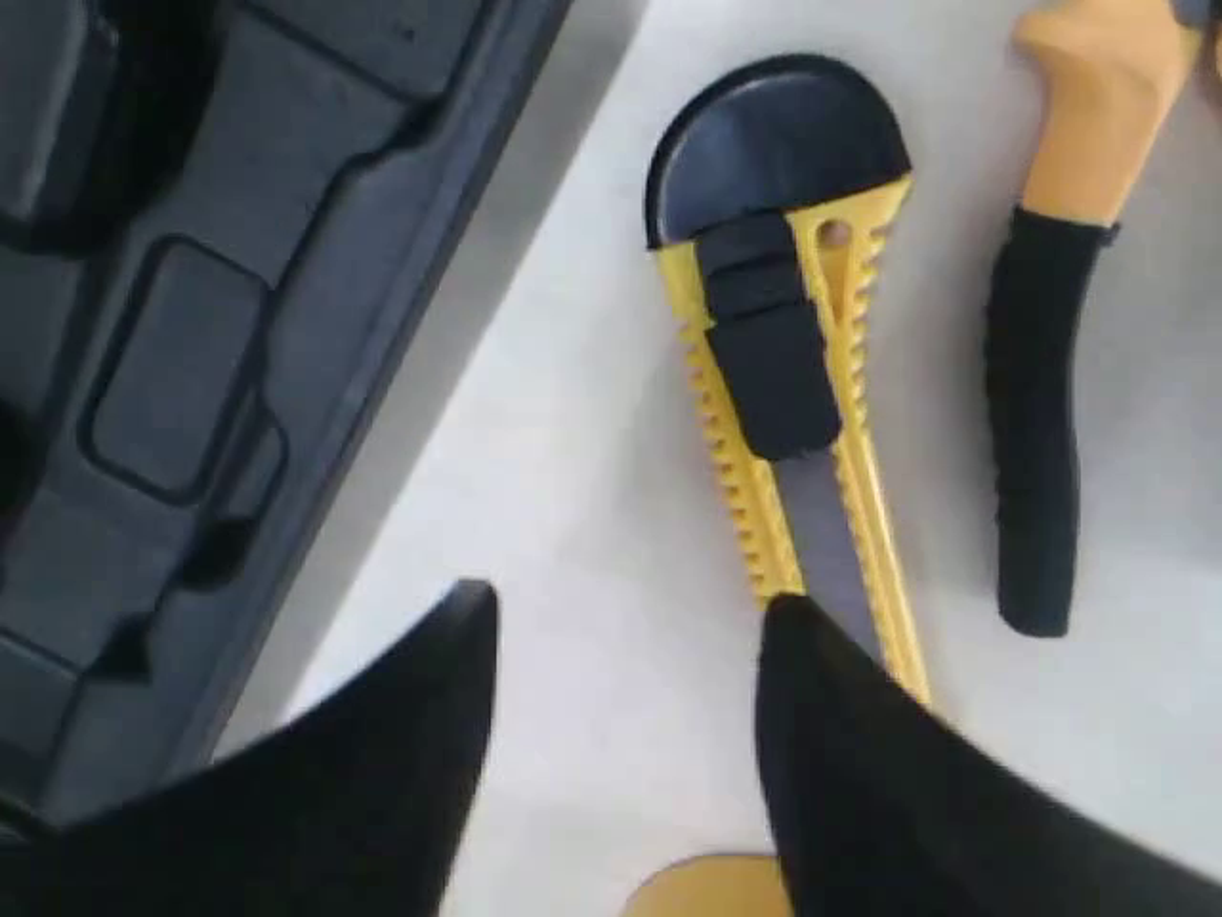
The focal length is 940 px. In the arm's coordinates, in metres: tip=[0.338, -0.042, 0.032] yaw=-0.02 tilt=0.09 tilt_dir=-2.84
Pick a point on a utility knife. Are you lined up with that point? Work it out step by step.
Utility knife: at (795, 383)
Where the gripper would land: (638, 523)
Offset right in the image ≈ 0.022 m
Offset up in the image ≈ 0.031 m
Image right, in the arm's axes = (cos(yaw), sin(yaw)) = (cos(-0.02), sin(-0.02)) = (1.000, -0.020)
Image up, in the arm's axes = (-sin(yaw), cos(yaw)) = (0.020, 1.000)
Move = offset right × image right + offset up × image up = 0.022 × (1.000, -0.020) + 0.031 × (0.020, 1.000) = (0.023, 0.031) m
Target = tip + move = (0.338, -0.042) + (0.023, 0.031) = (0.361, -0.011) m
Length of the move = √(0.023² + 0.031²) = 0.039 m
Lined up (within 0.02 m)? 0.039 ≥ 0.02, so no
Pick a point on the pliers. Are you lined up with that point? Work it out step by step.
Pliers: at (1041, 383)
Where the gripper would land: (638, 523)
Offset right in the image ≈ 0.056 m
Offset up in the image ≈ 0.032 m
Image right, in the arm's axes = (cos(yaw), sin(yaw)) = (cos(-0.02), sin(-0.02)) = (1.000, -0.020)
Image up, in the arm's axes = (-sin(yaw), cos(yaw)) = (0.020, 1.000)
Move = offset right × image right + offset up × image up = 0.056 × (1.000, -0.020) + 0.032 × (0.020, 1.000) = (0.057, 0.031) m
Target = tip + move = (0.338, -0.042) + (0.057, 0.031) = (0.395, -0.011) m
Length of the move = √(0.057² + 0.031²) = 0.065 m
Lined up (within 0.02 m)? 0.065 ≥ 0.02, so no
